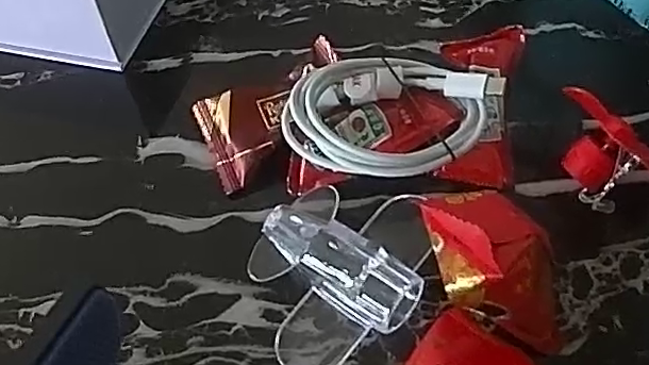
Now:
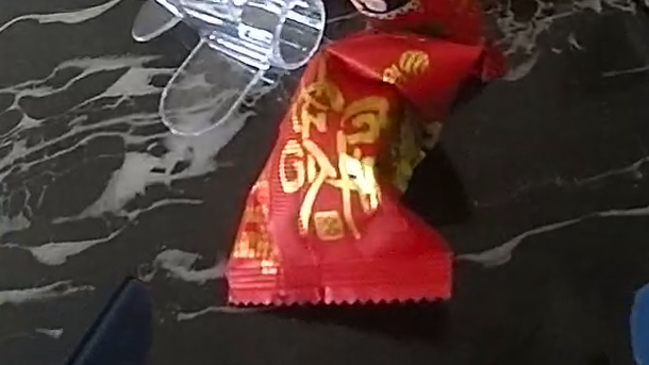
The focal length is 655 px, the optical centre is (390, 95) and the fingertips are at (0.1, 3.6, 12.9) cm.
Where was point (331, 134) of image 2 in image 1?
out of view
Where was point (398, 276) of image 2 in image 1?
out of view
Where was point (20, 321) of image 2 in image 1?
out of view
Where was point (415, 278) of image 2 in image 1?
out of view
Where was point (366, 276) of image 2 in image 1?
out of view
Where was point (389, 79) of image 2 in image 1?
out of view
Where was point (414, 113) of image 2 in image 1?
out of view
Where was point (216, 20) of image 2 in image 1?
[328, 279]
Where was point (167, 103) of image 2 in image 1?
[281, 342]
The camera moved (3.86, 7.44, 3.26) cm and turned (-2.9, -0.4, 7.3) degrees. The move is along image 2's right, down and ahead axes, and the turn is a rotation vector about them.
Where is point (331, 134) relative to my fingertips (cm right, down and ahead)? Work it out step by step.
Same point in image 1: out of view, so can't triangulate
Depth ≈ 13.3 cm
Right of the camera = (x - centre x) * depth / focal length = (331 - 390) * 13.3 / 655 = -1.2 cm
Down from the camera = (y - centre y) * depth / focal length = (134 - 95) * 13.3 / 655 = 0.8 cm
Offset = (right, down, depth) - fingertips = (-1.2, 0.8, 13.3) - (0.1, 3.6, 12.9) = (-1.3, -2.8, 0.4) cm
Would closing now pinch that exact spot? no
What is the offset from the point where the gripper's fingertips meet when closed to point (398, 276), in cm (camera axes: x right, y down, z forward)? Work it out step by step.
Same point in image 1: out of view, so can't triangulate
Depth ≈ 12.8 cm
Right of the camera = (x - centre x) * depth / focal length = (398 - 390) * 12.8 / 655 = 0.2 cm
Down from the camera = (y - centre y) * depth / focal length = (276 - 95) * 12.8 / 655 = 3.5 cm
Offset = (right, down, depth) - fingertips = (0.2, 3.5, 12.8) - (0.1, 3.6, 12.9) = (0.1, -0.1, -0.1) cm
Would closing now pinch that exact spot? yes
